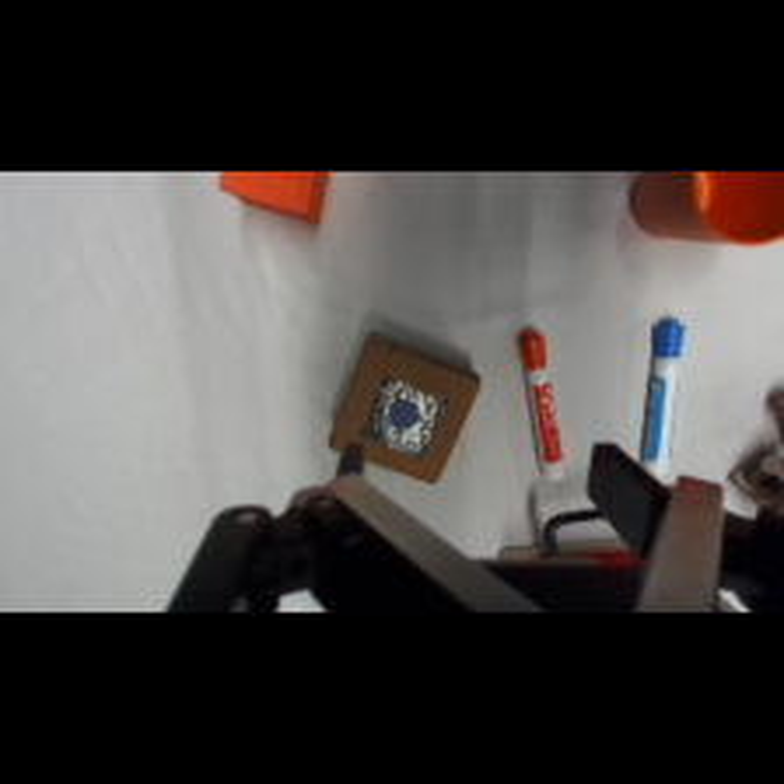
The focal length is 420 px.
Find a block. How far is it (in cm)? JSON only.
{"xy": [411, 411], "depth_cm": 30.7}
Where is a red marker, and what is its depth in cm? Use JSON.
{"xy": [533, 344], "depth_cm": 32.2}
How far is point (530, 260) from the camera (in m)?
0.318
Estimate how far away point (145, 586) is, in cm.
38.3
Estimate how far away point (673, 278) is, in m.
0.322
